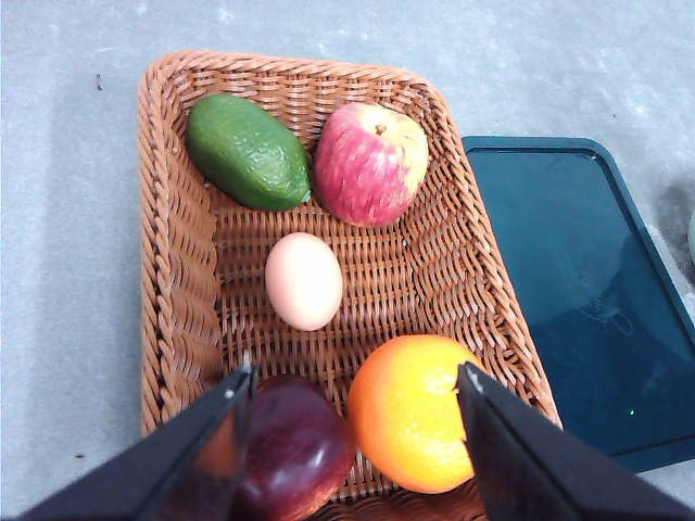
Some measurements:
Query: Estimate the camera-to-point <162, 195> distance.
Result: 254 millimeters
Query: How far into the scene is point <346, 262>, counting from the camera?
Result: 330 millimeters
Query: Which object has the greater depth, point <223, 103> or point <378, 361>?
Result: point <223, 103>
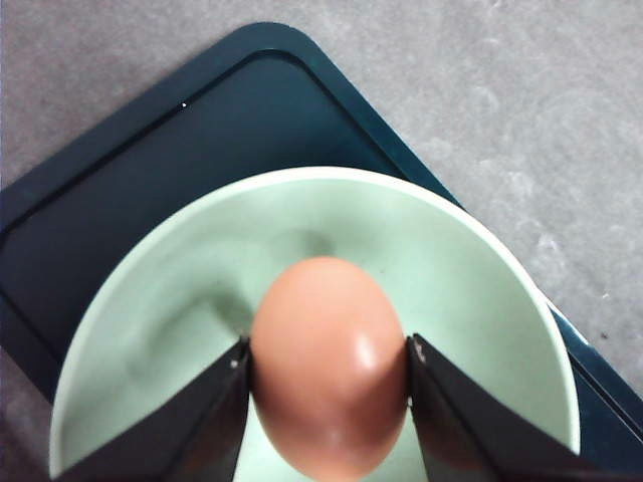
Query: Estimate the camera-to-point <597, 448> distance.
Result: 186 millimeters
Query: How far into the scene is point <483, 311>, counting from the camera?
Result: 147 millimeters
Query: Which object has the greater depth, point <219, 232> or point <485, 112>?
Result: point <485, 112>
